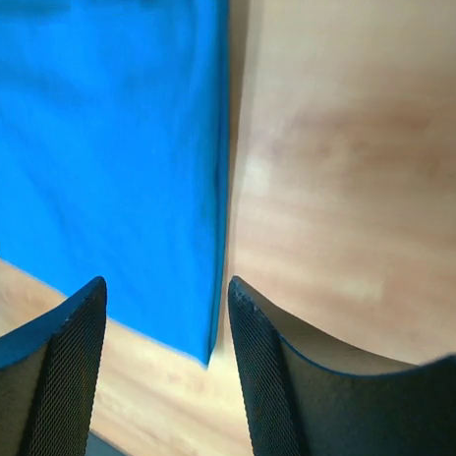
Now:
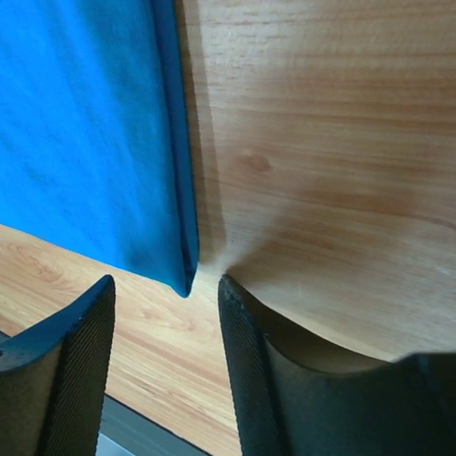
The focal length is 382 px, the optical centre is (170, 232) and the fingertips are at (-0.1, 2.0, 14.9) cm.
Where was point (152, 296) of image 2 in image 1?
[178, 365]
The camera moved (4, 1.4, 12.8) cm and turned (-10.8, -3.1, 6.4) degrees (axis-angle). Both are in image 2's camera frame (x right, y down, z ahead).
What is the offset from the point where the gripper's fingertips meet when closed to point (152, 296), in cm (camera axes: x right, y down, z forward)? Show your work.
Same point in image 1: (178, 365)
Lens distortion: small
Without the rotation = (178, 365) rotated by (10.8, 3.1, -6.4) degrees = (208, 286)
Shift in x = 208 - 152 = 56 px
Pixels from centre = 208 - 170 = 38 px
Depth = (focal length * move right - pixels from centre * move ahead) / shift = (382 * 4 - 38 * 12.8) / 56 = (1528 - 486.4) / 56 = 1041.6 / 56 = 18.6 cm
Right of the camera = (x - centre x) * depth / focal length = (152 - 170) * 18.6 / 382 = -0.9 cm
Down from the camera = (y - centre y) * depth / focal length = (296 - 232) * 18.6 / 382 = 3.1 cm
From the fingertips = (right, down, depth) - fingertips = (-0.9, 3.1, 18.6) - (-0.1, 2.0, 14.9) = (-0.8, 1.1, 3.7) cm
Between the fingers? no
